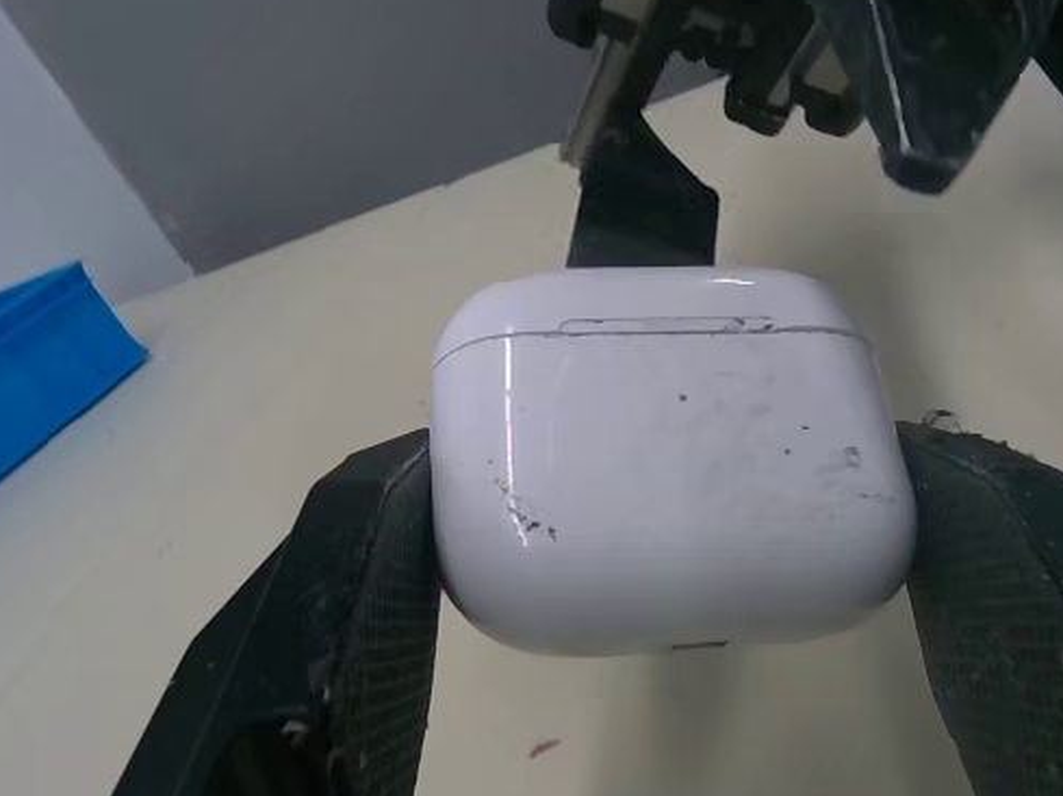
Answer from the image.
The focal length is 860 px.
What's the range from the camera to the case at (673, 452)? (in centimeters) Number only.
8.4
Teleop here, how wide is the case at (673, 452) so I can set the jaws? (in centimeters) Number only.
4.8
